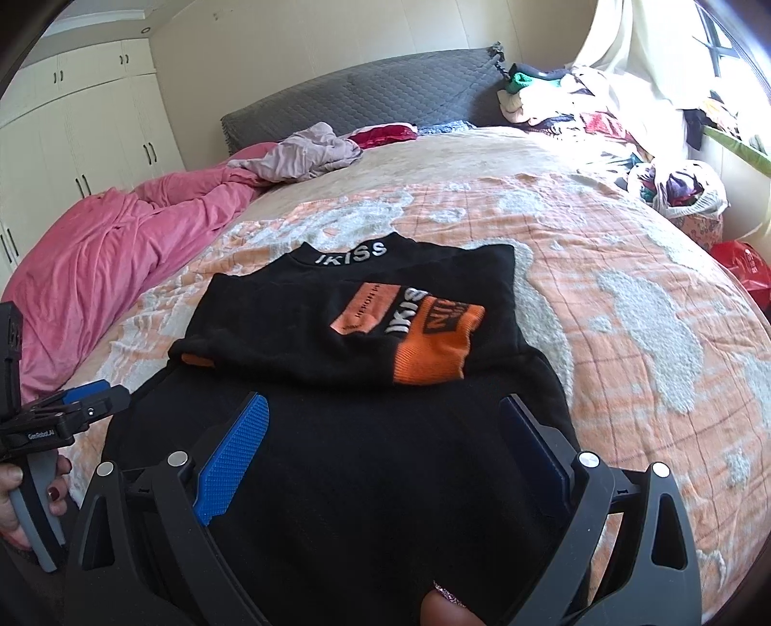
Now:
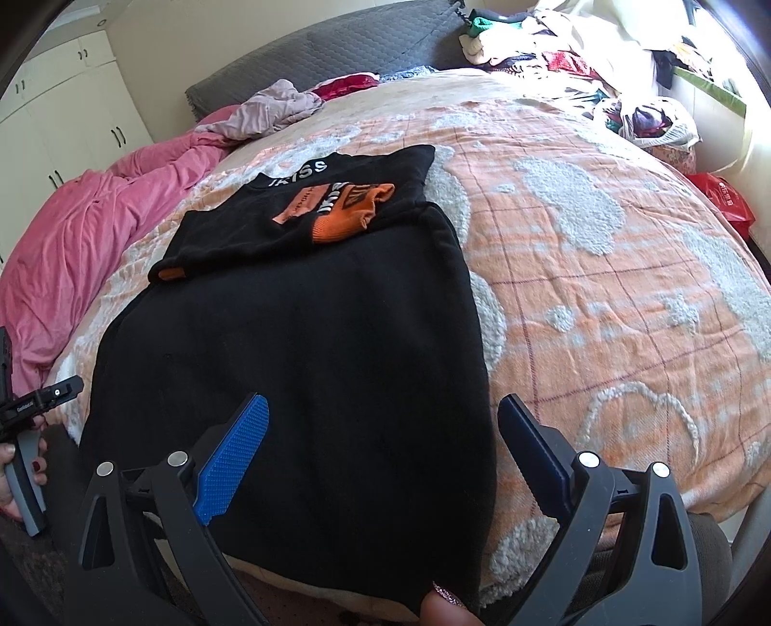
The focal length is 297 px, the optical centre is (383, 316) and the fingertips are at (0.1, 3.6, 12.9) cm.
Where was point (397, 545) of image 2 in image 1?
out of view
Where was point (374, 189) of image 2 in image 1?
[465, 315]
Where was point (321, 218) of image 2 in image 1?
[401, 348]
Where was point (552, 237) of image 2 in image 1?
[650, 399]
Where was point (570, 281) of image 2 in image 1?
[662, 455]
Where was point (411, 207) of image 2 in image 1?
[514, 353]
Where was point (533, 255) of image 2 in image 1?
[635, 425]
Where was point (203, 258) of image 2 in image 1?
[241, 362]
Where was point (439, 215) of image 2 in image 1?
[550, 374]
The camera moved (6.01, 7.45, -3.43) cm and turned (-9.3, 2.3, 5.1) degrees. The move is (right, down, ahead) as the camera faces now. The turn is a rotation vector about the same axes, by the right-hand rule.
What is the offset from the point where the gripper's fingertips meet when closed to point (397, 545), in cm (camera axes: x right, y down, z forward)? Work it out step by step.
Match in image 1: out of view, so can't triangulate
Depth: about 9.7 cm
Right of the camera: about 0.6 cm
Down from the camera: about 9.7 cm
Offset = (right, down, depth) - fingertips = (0.6, 9.7, 9.7) - (0.1, 3.6, 12.9) = (0.5, 6.1, -3.2) cm
Between the fingers? no
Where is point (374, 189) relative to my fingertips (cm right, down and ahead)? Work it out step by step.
Match in image 1: (465, 315)
Lens distortion: small
Corrected for the turn = (465, 315) rotated by (9.3, -2.3, -5.1) degrees = (451, 260)
Parallax in x = 451 - 374 = 77 px
Pixels from centre = 451 - 383 = 68 px
Depth = (focal length * move right - pixels from centre * move ahead) / parallax = (297 * 6.01 - 68 * (-3.43)) / 77 = (1784.97 - (-233.24)) / 77 = 2018.21 / 77 = 26.2 cm
Right of the camera: about -0.8 cm
Down from the camera: about -11.9 cm
Offset = (right, down, depth) - fingertips = (-0.8, -11.9, 26.2) - (0.1, 3.6, 12.9) = (-0.9, -15.5, 13.3) cm
Between the fingers? no
